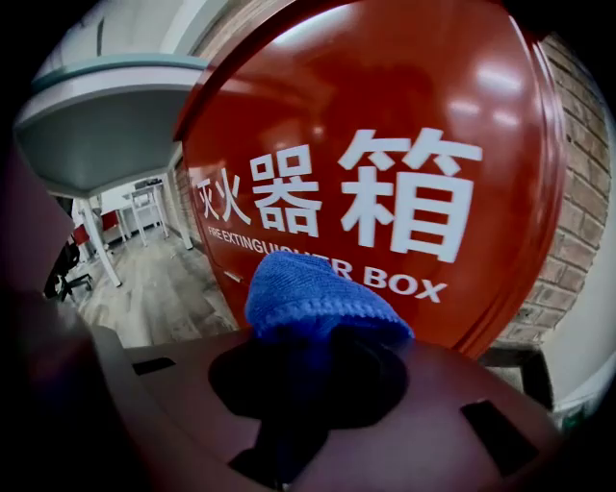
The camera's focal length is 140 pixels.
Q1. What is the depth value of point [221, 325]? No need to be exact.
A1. Point [221, 325] appears at a camera distance of 435 millimeters.

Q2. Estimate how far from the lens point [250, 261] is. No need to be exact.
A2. The depth at point [250, 261] is 124 millimeters.

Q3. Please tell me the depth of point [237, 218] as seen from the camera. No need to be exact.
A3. The depth at point [237, 218] is 108 millimeters.

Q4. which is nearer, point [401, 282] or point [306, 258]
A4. Depth-wise, of point [401, 282] and point [306, 258], the nearer is point [401, 282].

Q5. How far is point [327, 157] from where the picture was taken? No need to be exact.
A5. The image puts point [327, 157] at a depth of 51 millimeters.

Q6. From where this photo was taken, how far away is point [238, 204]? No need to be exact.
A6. Point [238, 204] is at a depth of 99 millimeters.

